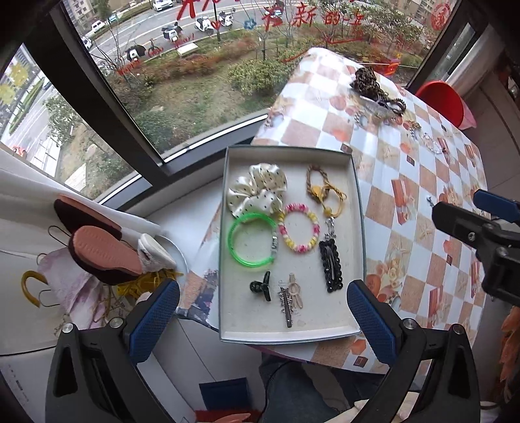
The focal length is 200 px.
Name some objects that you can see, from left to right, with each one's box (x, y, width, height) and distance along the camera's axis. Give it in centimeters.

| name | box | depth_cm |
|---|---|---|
| shallow white box | [219, 146, 147, 198] | 27.6 |
| green bracelet | [228, 212, 50, 55] | 28.7 |
| black claw clip | [250, 271, 21, 31] | 27.4 |
| pink yellow beaded bracelet | [278, 203, 42, 50] | 30.6 |
| silver hair clip | [279, 287, 14, 41] | 27.8 |
| silver hair clip | [324, 217, 12, 23] | 30.9 |

